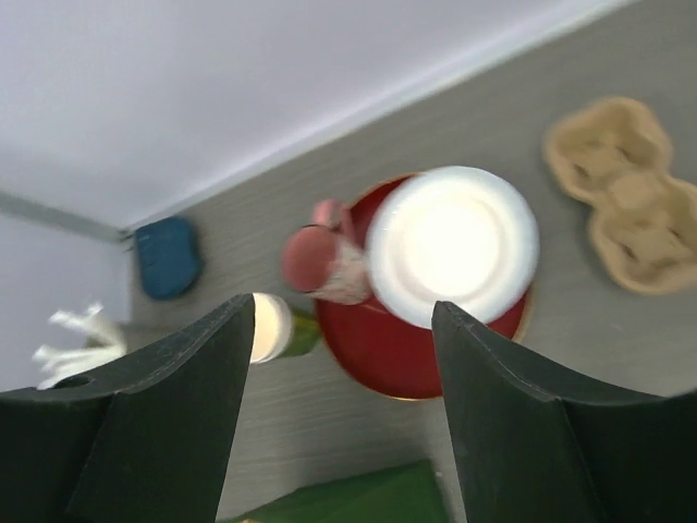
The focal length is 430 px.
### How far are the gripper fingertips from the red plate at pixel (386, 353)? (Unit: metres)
0.441 meters

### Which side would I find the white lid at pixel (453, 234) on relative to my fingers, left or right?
right

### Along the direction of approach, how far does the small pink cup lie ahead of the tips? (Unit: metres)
0.248 meters

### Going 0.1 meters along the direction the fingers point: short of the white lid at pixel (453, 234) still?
yep

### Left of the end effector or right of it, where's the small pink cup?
left

